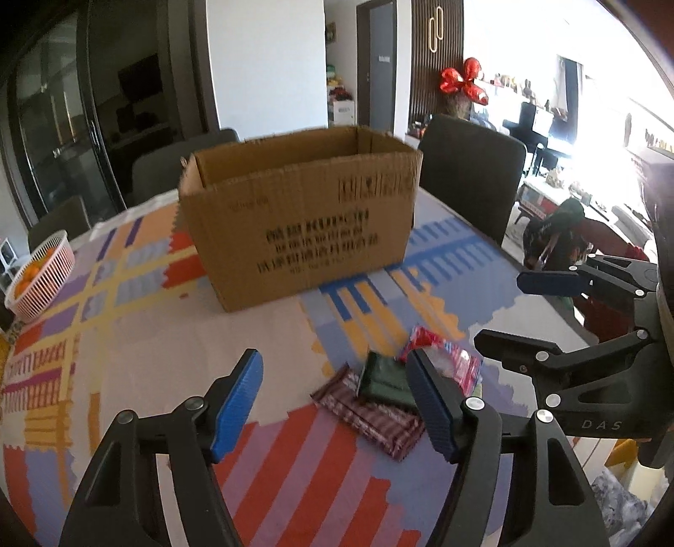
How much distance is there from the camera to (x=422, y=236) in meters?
0.369

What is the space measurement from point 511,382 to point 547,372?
163 mm

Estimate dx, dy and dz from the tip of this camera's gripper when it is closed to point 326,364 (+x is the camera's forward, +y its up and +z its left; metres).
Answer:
(0.104, -0.038, 0.006)

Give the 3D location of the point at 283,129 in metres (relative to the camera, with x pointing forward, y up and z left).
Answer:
(1.189, 0.839, 0.269)

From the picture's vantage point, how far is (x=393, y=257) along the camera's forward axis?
0.308 meters

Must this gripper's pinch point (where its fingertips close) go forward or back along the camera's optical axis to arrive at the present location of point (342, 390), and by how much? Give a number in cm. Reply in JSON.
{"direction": "forward", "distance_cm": 7.6}

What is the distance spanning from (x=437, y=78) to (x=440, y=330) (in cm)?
271.9

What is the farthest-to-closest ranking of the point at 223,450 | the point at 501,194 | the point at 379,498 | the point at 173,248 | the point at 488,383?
the point at 501,194 → the point at 173,248 → the point at 488,383 → the point at 379,498 → the point at 223,450

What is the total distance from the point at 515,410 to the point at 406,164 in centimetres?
26.0

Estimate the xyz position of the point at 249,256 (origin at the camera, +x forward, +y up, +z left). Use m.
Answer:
(0.231, 0.028, 0.079)

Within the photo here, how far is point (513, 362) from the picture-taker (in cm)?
10.2

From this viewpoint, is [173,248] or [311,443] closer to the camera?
[311,443]

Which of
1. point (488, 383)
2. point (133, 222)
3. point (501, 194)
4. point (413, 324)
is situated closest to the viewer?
point (488, 383)

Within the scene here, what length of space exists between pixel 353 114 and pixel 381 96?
485mm

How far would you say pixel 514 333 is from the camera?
0.244 m

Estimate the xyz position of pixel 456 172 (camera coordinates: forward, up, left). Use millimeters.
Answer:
(675, 349, -377)

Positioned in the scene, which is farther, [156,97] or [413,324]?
[156,97]

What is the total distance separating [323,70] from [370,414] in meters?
1.485

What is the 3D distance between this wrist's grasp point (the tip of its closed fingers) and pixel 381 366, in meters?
0.098

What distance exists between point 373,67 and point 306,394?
12.249 ft

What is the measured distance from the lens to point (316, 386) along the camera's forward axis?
0.219 metres

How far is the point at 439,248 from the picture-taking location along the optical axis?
0.348 meters

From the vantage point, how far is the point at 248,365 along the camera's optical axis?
98 mm

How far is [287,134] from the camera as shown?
28.6cm

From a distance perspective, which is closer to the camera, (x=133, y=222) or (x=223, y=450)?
(x=223, y=450)

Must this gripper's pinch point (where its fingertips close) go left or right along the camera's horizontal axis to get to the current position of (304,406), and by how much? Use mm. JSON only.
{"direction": "left", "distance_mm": 25}

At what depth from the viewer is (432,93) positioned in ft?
6.197
